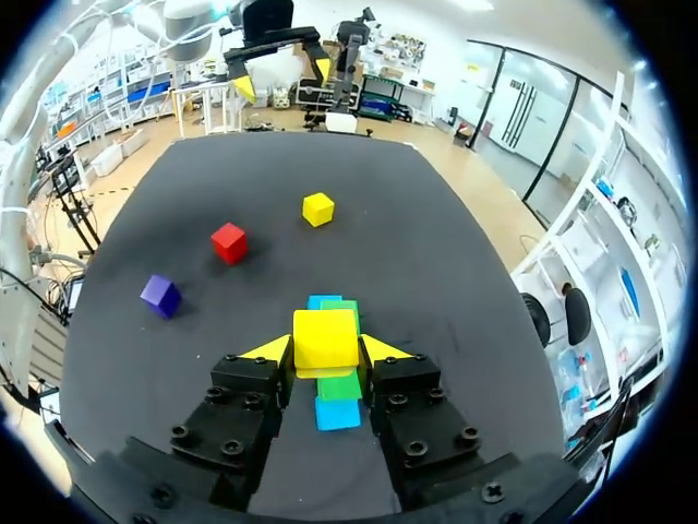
Estimate the yellow cube @ (x=319, y=207)'s real width, not how big it looks in the image.
Answer:
It's about 1.6 inches across.
how far is the red cube @ (x=229, y=240) from the yellow cube @ (x=319, y=207) in real life
Answer:
Roughly 4.7 inches in a straight line.
How far back from the lens is the red cube @ (x=229, y=240)?
Answer:
That's 9.3 inches.
Tell me which of the yellow cube @ (x=319, y=207) and the purple cube @ (x=164, y=297) sits nearer to the lens.
Answer:
It's the purple cube.
